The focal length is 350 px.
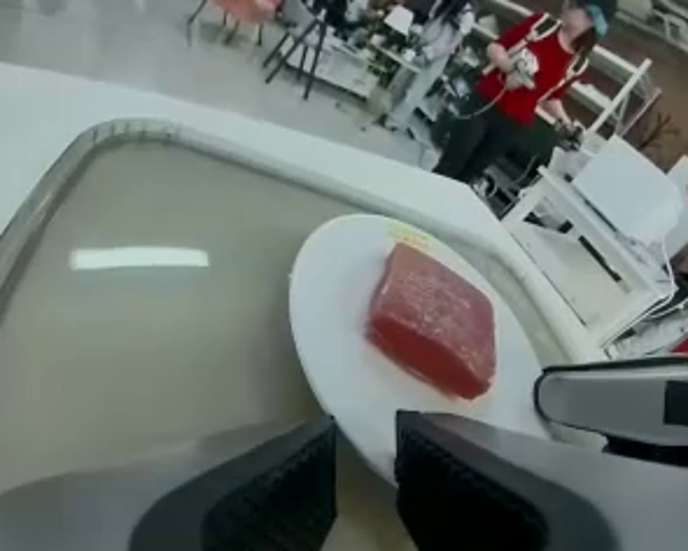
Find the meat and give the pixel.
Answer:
(434, 321)

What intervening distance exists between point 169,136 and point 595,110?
3864 millimetres

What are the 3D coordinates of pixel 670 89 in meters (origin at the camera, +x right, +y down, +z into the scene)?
(3.161, -1.735, 2.322)

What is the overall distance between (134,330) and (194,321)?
2.4 cm

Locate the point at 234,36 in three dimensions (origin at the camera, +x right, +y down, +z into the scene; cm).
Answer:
(-111.6, -230.7, 293.8)

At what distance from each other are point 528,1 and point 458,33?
6.015 ft

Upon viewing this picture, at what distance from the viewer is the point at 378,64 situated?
3.150 meters

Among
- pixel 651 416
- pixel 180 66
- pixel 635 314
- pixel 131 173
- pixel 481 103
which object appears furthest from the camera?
pixel 180 66

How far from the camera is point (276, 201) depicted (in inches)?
8.48

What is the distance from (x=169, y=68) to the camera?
201.6 centimetres

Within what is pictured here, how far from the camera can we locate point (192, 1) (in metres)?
3.262

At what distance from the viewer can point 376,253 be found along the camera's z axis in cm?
15.9

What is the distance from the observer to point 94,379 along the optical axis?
102 mm

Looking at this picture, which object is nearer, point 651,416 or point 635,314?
point 651,416

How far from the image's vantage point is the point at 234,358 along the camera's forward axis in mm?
135

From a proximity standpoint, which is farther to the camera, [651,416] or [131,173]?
[131,173]

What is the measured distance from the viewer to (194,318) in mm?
137

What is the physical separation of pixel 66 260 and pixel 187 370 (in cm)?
6.5
